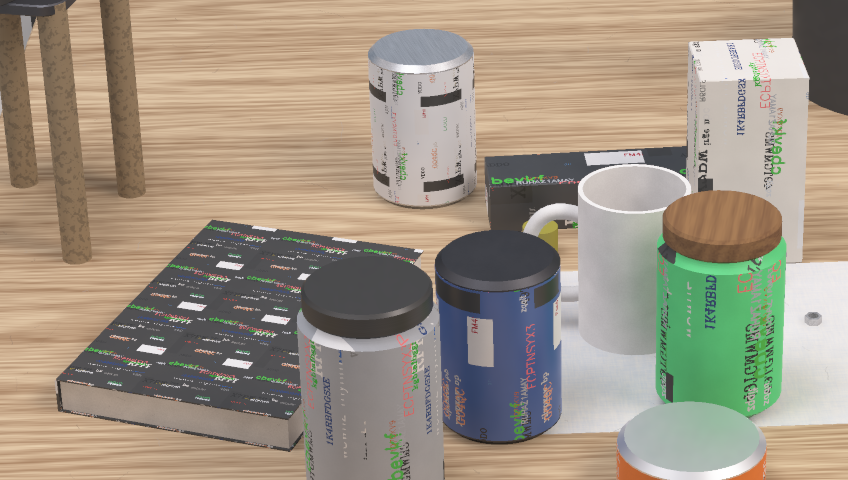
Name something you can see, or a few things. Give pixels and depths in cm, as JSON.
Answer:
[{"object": "box", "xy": [750, 125], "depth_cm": 169.3}]

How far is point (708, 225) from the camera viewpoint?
4.992ft

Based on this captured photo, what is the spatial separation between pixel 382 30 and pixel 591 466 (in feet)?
2.26

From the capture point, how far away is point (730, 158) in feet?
5.59

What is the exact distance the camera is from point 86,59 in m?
2.09

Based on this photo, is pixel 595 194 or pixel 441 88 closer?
pixel 595 194

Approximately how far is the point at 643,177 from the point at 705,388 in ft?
0.56

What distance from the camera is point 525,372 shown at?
1.52m

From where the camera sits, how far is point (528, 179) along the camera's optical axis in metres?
1.79

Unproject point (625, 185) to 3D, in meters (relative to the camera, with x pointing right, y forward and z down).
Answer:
(0.129, 1.657, -0.035)

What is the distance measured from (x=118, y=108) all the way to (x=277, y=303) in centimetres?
24.4

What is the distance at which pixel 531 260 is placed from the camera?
1.52 meters

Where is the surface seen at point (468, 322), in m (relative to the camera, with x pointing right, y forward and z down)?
(0.026, 1.509, 0.048)

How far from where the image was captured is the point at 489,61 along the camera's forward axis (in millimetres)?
2062

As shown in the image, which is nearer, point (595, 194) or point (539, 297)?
point (539, 297)

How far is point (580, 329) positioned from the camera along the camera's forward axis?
5.444 feet

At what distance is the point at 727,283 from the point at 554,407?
130 mm

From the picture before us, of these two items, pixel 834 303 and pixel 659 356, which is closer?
pixel 659 356
